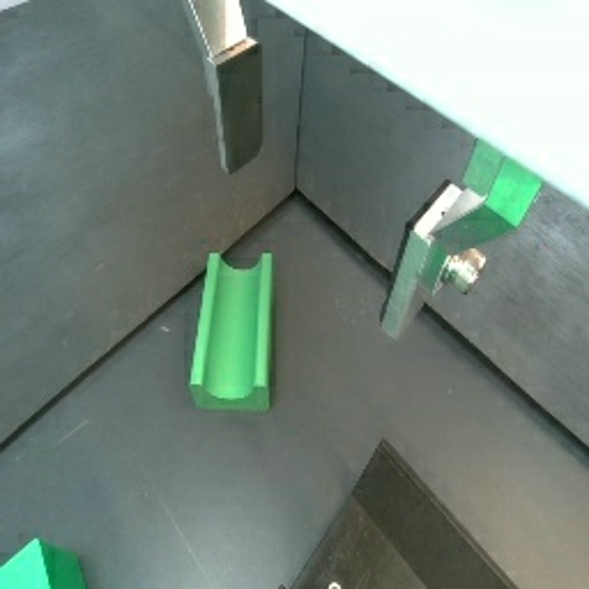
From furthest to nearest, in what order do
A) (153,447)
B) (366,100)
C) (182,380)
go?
(366,100)
(182,380)
(153,447)

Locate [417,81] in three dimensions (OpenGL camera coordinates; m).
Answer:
(0.027, 0.033, -0.073)

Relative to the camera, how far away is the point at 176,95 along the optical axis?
0.33 m

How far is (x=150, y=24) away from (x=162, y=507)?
306 millimetres

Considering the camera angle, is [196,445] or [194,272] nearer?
[196,445]

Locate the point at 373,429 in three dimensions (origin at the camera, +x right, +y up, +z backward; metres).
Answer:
(0.070, -0.080, -0.292)

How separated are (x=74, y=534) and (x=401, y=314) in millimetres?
263

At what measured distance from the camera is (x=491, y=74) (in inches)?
2.54

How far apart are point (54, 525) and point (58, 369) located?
0.09 metres

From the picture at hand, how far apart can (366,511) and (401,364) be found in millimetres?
104

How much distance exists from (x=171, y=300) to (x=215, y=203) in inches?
3.28

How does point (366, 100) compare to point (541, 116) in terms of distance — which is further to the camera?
point (366, 100)

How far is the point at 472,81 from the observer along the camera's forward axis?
0.07 m

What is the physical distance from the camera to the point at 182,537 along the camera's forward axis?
0.837 feet

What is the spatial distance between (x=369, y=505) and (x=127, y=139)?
29.8 cm

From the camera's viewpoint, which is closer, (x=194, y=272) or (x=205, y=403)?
(x=205, y=403)

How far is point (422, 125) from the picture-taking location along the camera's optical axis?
0.34 meters

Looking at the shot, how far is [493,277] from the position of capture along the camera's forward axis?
30.8 centimetres

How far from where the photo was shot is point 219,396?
28.4 cm

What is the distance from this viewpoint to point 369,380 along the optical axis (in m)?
0.31

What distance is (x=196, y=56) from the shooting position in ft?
1.12

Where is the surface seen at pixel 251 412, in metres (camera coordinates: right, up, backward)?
(-0.029, -0.072, -0.297)

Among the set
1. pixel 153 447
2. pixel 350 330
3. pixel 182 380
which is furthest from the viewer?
pixel 350 330
